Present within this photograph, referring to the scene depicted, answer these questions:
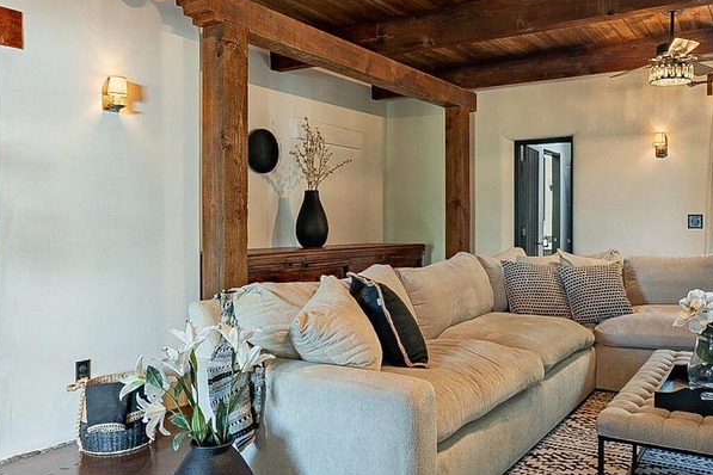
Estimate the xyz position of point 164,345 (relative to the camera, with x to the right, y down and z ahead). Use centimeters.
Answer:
(-125, 71, 432)

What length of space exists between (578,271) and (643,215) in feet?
6.12

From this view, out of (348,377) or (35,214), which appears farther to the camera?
(35,214)

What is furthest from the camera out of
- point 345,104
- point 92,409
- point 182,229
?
point 345,104

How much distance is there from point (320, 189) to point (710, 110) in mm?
3924

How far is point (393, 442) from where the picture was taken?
227 cm

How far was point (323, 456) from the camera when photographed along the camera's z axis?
2.47m

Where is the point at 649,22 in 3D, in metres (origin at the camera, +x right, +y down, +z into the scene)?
(2.50, -1.84, 5.01)

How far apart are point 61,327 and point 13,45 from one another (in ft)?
5.09

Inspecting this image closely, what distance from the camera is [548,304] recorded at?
179 inches

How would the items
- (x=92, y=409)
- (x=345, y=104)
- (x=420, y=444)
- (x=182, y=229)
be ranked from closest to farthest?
(x=420, y=444), (x=92, y=409), (x=182, y=229), (x=345, y=104)

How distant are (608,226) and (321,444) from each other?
465 centimetres

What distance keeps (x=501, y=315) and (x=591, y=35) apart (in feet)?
9.39

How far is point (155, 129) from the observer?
4.22m

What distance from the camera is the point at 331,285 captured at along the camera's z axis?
114 inches

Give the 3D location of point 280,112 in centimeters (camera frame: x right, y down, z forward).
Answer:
(-71, -122, 613)

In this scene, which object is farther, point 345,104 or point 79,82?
point 345,104

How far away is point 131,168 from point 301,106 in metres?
2.61

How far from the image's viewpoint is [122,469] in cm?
334

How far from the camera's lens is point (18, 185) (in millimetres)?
3523

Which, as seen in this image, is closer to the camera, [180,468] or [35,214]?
[180,468]

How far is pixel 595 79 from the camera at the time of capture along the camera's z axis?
612cm

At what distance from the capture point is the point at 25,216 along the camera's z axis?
355 cm
